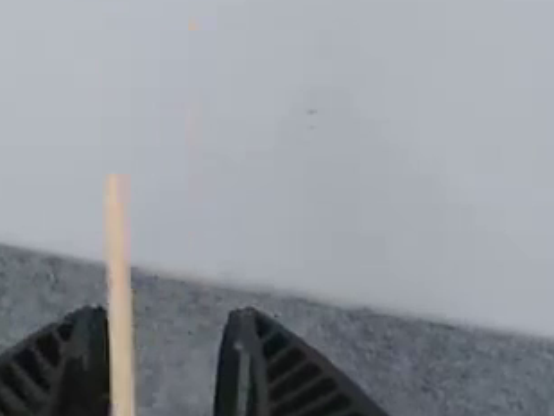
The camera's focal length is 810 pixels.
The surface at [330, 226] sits 45.3cm from the camera.
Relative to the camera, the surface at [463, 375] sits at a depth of 47.2cm.
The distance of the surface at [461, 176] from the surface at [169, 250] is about 16.5cm.
